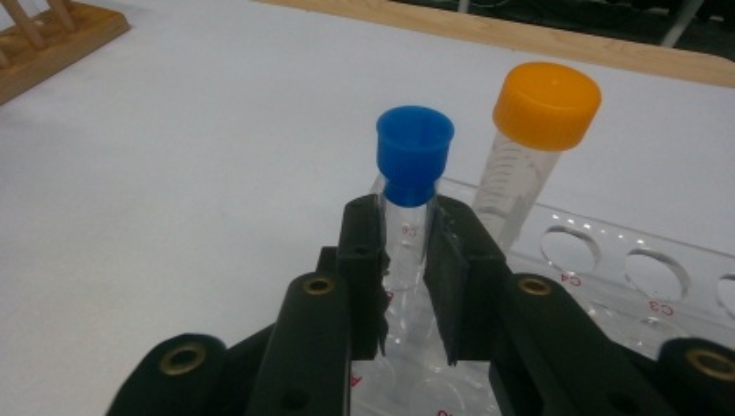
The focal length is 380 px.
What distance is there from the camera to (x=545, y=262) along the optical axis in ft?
0.63

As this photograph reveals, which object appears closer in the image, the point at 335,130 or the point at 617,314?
the point at 617,314

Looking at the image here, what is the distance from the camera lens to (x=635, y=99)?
0.28 metres

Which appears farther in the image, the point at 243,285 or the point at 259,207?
the point at 259,207

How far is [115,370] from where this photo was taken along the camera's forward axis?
16.1 cm

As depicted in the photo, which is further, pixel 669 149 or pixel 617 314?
pixel 669 149

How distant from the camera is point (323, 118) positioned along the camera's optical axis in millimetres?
267

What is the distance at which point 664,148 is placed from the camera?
0.809 feet

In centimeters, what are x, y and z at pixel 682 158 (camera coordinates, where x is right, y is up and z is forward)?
(20.4, 3.3, 24.0)

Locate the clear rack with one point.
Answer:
[607, 260]

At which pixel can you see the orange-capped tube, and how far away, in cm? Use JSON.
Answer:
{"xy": [541, 143], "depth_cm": 8.3}

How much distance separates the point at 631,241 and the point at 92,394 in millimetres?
267

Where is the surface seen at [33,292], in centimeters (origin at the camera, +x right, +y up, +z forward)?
(-16.3, -4.1, 18.3)

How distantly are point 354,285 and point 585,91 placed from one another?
0.212 ft

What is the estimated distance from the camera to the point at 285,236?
0.670ft

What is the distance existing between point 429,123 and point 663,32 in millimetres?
2036

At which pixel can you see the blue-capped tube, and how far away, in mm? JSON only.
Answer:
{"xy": [409, 186], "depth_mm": 69}

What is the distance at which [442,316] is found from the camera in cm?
8.7

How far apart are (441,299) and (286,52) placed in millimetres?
293

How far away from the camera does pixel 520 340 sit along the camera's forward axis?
0.06m
